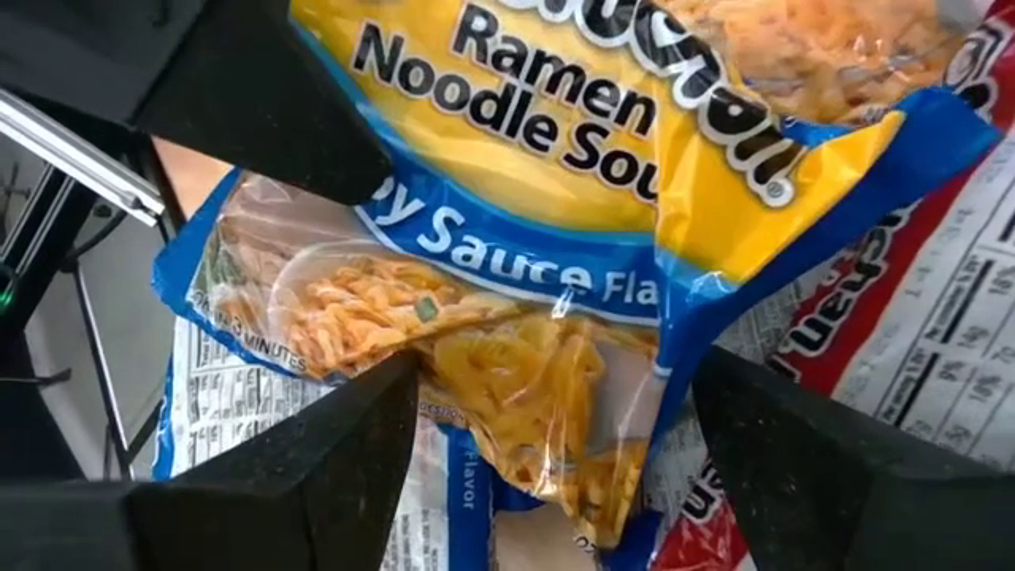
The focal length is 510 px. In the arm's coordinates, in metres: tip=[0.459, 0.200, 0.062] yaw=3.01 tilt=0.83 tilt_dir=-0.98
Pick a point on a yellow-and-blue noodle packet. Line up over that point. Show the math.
Yellow-and-blue noodle packet: pixel (600, 191)
Spot straight below the gripper: (558, 373)
Offset right in the image ~ 0.020 m
Offset up in the image ~ 0.030 m
Image right, in the arm's axes = (cos(yaw), sin(yaw)) = (cos(3.01), sin(3.01)) = (-0.991, 0.131)
Image up, in the arm's axes = (-sin(yaw), cos(yaw)) = (-0.131, -0.991)
Move = offset right * image right + offset up * image up = 0.020 * (-0.991, 0.131) + 0.030 * (-0.131, -0.991) = (-0.024, -0.027) m
Goal = tip + move = (0.459, 0.200) + (-0.024, -0.027) = (0.435, 0.173) m
Distance to move = sqrt((-0.024)**2 + (-0.027)**2) = 0.036 m
Lined up to begin with (within 0.02 m)? 0.036 >= 0.02, so no
